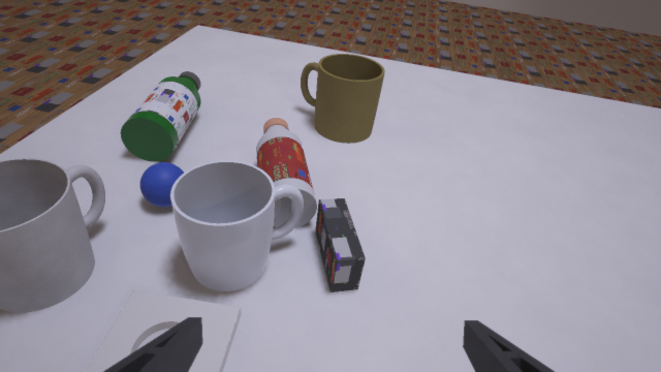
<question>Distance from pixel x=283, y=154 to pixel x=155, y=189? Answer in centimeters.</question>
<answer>12</answer>
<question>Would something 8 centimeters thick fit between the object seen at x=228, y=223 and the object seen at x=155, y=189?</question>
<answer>no</answer>
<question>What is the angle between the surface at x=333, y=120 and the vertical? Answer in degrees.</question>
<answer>2</answer>
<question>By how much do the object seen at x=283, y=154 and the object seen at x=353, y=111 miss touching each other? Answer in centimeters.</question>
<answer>5</answer>
